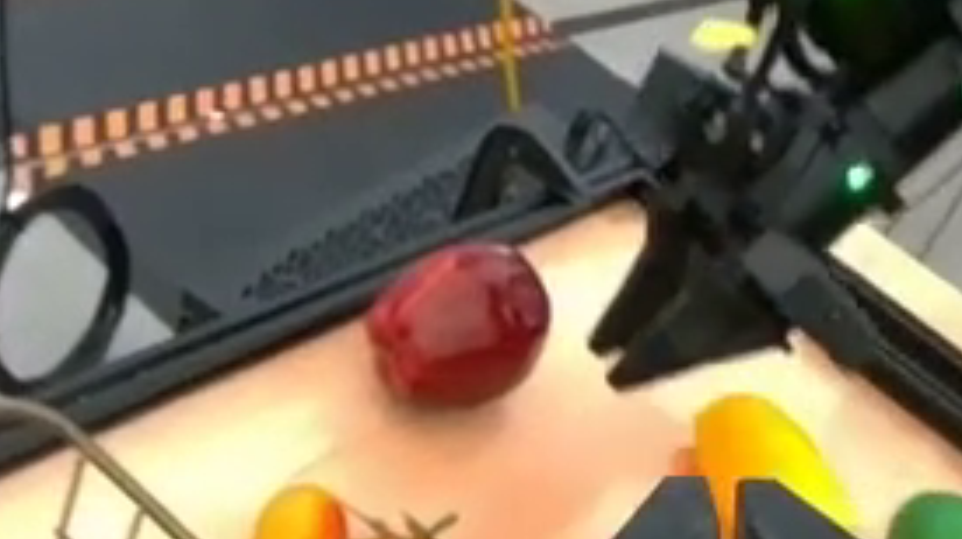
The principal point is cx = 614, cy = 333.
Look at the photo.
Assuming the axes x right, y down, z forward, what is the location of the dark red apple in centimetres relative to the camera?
(-7.2, -0.8, 53.4)
